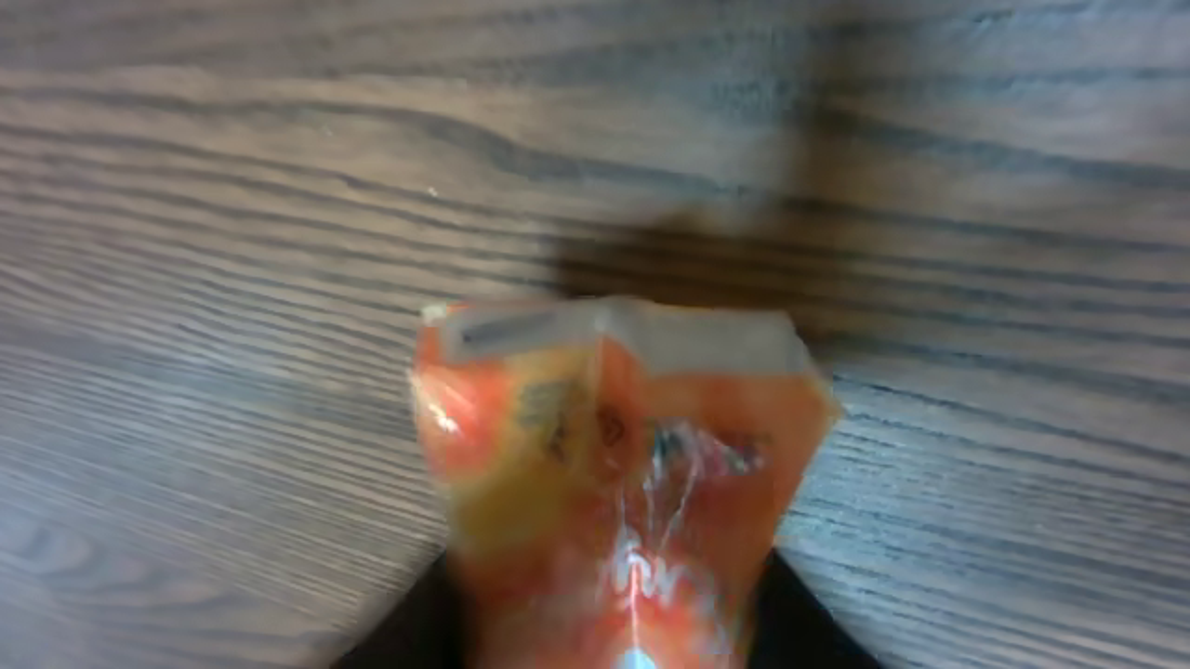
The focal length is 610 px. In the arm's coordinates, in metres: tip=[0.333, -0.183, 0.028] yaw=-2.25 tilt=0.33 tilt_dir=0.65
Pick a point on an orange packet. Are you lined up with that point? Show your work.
Orange packet: at (623, 463)
Going straight down, the gripper lands at: (643, 442)
Offset right in the image ≈ 0.008 m, after correcting for the viewing angle (in raw pixels, the point is left of the landing spot)
Offset up in the image ≈ 0.025 m, after correcting for the viewing angle (in raw pixels, the point is below the landing spot)
Image right, in the arm's axes = (cos(yaw), sin(yaw)) = (cos(-2.25), sin(-2.25)) = (-0.628, -0.778)
Image up, in the arm's axes = (-sin(yaw), cos(yaw)) = (0.778, -0.628)
Move = offset right × image right + offset up × image up = 0.008 × (-0.628, -0.778) + 0.025 × (0.778, -0.628) = (0.014, -0.022) m
Target = tip + move = (0.333, -0.183) + (0.014, -0.022) = (0.347, -0.205) m
Distance to move = √(0.014² + (-0.022)²) = 0.026 m
Lined up (within 0.02 m)? 0.026 ≥ 0.02, so no
